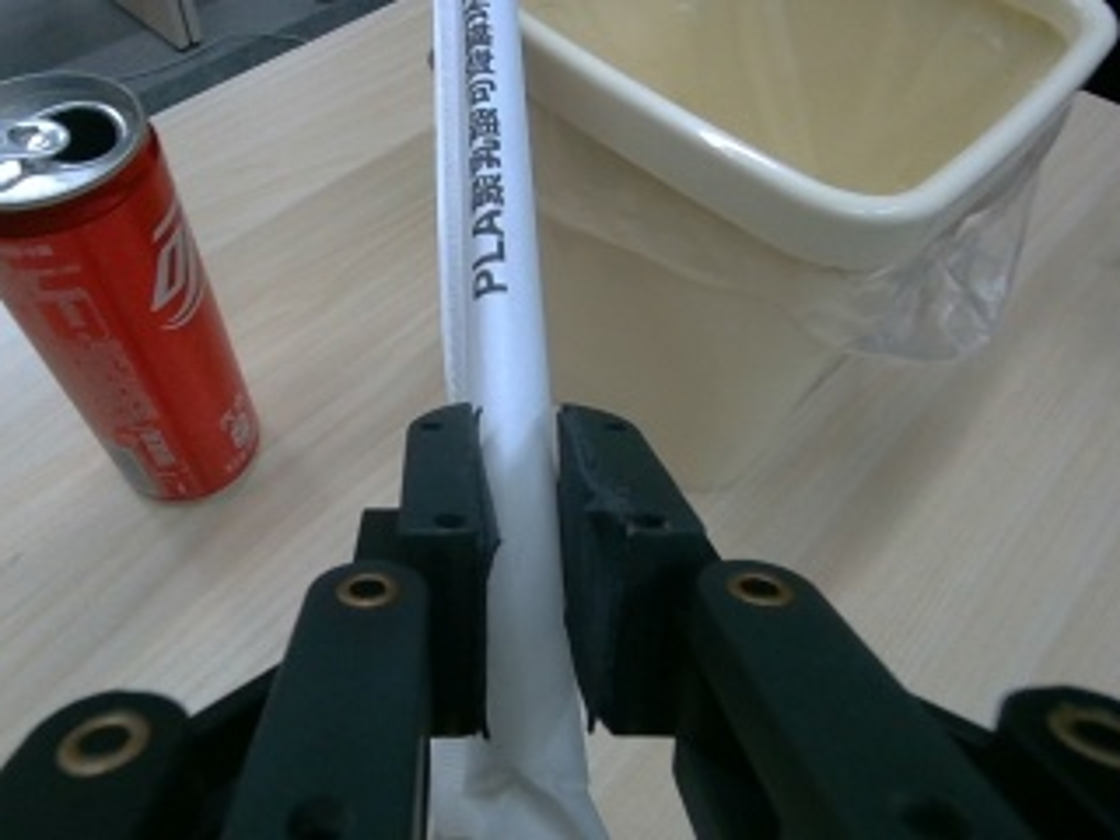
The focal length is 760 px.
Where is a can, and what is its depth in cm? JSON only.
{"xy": [43, 166], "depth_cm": 18.5}
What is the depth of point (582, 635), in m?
0.09
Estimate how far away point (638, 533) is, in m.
0.07
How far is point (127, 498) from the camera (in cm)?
29.5
